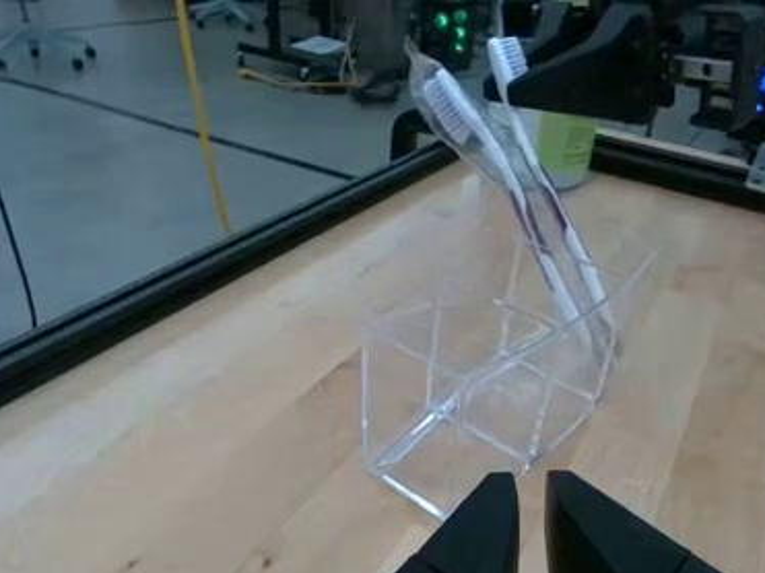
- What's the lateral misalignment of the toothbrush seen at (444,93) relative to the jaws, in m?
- 0.021 metres left
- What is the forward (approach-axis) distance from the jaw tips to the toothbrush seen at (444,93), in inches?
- roughly 9.8 inches
